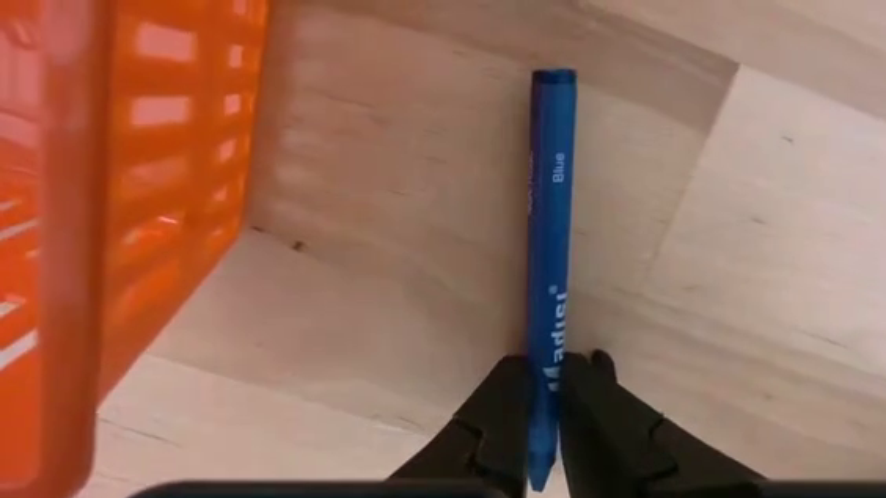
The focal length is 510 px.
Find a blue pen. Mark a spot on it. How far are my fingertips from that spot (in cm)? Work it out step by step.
Where the fingertips would meet: pixel (548, 374), depth ≈ 10.9 cm
Blue pen: pixel (553, 88), depth ≈ 8.0 cm
Forward = object depth - fingertip depth = 8.0 - 10.9 = -2.9 cm
Right of the fingertips ≈ -0.2 cm
Down from the fingertips ≈ -5.0 cm
Total distance = sqrt(forward^2 + right^2 + down^2) = sqrt((-2.9)^2 + (-0.2)^2 + (-5.0)^2) = 5.8 cm
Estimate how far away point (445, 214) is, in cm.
9.7
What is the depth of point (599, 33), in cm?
8.8
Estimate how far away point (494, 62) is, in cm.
8.9
